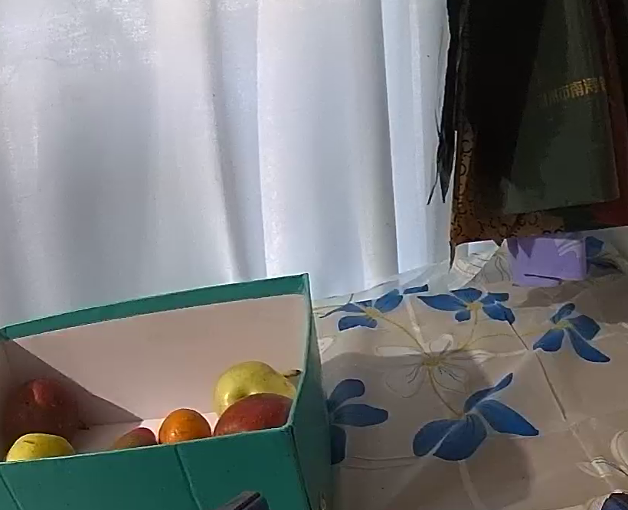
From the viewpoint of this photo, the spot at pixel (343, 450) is 0.383 metres away.
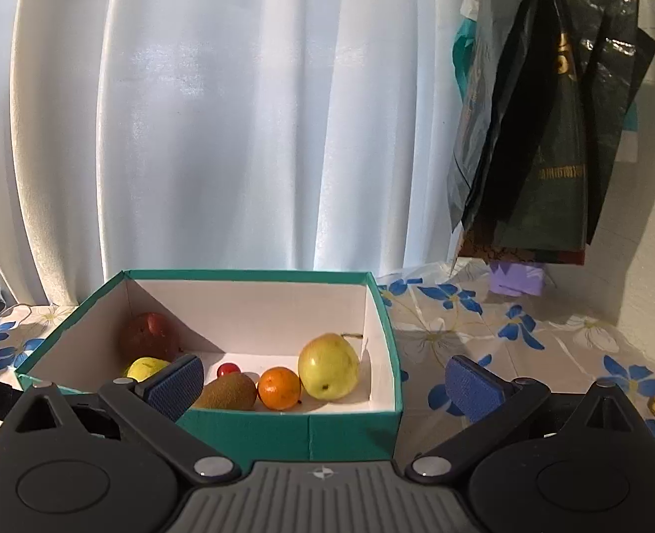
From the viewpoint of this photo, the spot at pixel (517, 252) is 0.417 metres away.
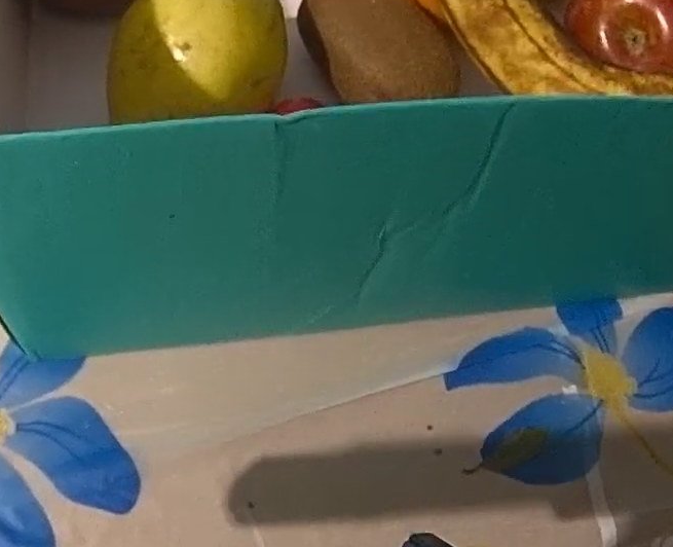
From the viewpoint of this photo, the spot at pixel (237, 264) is 0.196 metres away.
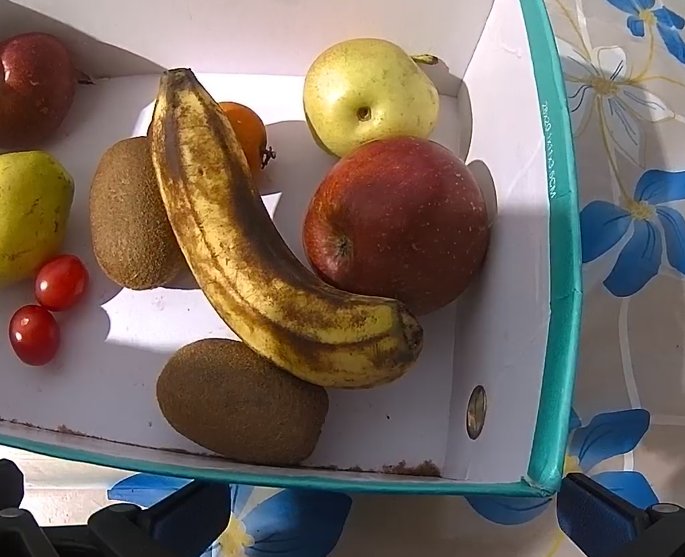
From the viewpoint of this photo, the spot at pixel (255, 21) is 0.226 metres away.
